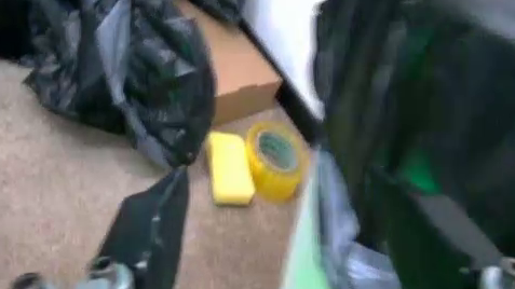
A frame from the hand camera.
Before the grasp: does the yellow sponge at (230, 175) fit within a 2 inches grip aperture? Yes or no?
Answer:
no
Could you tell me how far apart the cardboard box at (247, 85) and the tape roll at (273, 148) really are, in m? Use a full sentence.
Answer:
The distance from the cardboard box at (247, 85) to the tape roll at (273, 148) is 0.111 metres.
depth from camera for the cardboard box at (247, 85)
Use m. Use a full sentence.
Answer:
The camera sees the cardboard box at (247, 85) at a depth of 0.710 metres.
